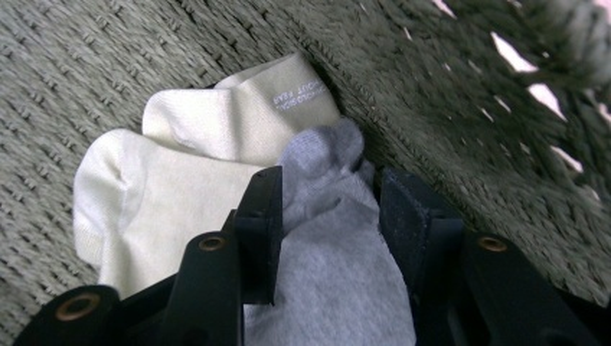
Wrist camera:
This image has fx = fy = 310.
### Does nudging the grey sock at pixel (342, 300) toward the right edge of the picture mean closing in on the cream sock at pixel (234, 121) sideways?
no

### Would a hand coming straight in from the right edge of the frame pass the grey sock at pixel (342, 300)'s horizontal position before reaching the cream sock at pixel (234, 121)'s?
yes

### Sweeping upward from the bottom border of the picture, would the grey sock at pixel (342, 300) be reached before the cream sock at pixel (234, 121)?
yes

